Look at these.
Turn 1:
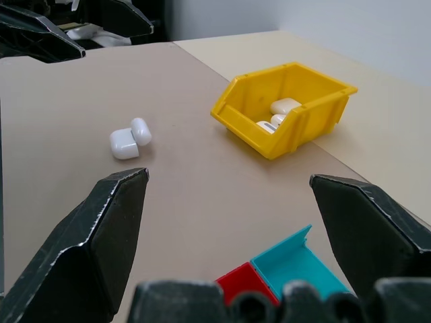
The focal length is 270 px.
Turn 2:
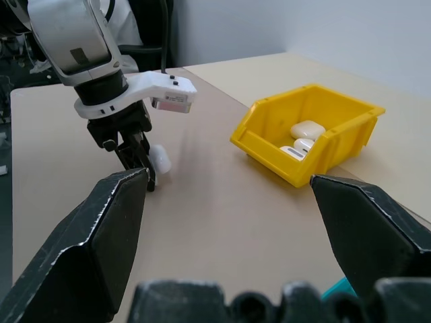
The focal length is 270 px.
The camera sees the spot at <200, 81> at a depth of 0.641 m.
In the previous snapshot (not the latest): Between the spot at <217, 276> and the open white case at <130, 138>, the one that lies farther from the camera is the open white case at <130, 138>.
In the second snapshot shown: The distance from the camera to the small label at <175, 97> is 0.269 m.
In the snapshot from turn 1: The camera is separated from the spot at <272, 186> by 0.311 m.
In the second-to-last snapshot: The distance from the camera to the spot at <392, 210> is 0.065 m.
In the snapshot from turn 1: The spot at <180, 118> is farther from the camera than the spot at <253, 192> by 0.107 m.
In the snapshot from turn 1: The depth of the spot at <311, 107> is 0.319 m.
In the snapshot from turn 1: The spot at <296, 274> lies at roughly 0.218 m from the camera.
